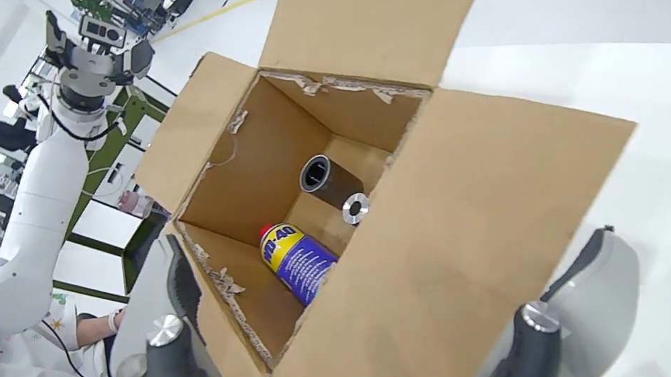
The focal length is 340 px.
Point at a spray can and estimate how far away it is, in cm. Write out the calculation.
Position in the image: (295, 255)
Opposite edges: (278, 277), (309, 236)
Size in pixels = sqrt((309 - 278)**2 + (277 - 236)**2) = 51 px
Real size ~ 6.1 cm
Depth = focal length * real size / size in pixels = 340 * 6.1 / 51 = 40.7 cm
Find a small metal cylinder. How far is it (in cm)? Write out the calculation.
Position in the image: (323, 178)
Opposite edges: (320, 199), (341, 167)
Size in pixels = sqrt((341 - 320)**2 + (199 - 167)**2) = 38 px
Real size ~ 4.8 cm
Depth = focal length * real size / size in pixels = 340 * 4.8 / 38 = 42.9 cm
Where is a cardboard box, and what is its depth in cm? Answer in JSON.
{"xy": [480, 188], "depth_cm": 18.3}
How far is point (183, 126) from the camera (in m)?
0.472
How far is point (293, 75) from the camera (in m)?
0.383
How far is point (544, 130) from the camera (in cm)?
17.1
